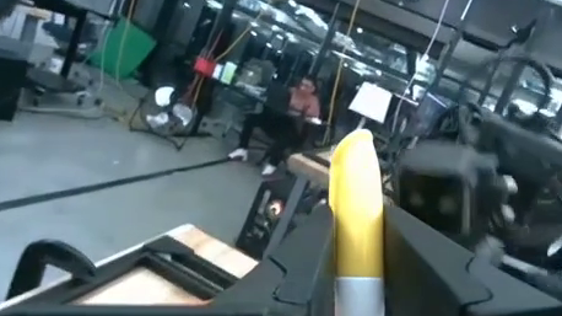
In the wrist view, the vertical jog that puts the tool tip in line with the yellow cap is 16 mm up.
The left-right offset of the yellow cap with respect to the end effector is 2 mm to the left.
